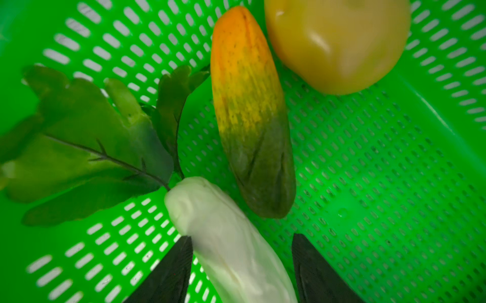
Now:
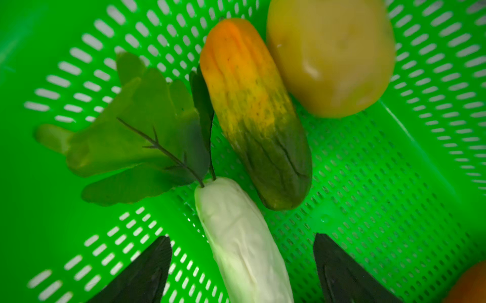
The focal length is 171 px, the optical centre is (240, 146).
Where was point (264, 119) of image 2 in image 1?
moved
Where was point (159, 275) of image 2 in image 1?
on the gripper
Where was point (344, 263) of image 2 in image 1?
on the gripper
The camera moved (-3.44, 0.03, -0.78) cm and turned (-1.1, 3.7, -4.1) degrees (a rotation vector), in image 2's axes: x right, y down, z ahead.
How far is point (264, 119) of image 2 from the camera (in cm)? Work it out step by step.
Same point in image 1: it moved, so can't triangulate
Depth ≈ 10.6 cm
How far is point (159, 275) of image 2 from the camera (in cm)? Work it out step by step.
Same point in image 1: it moves with the camera, so can't triangulate
Depth ≈ 8.3 cm
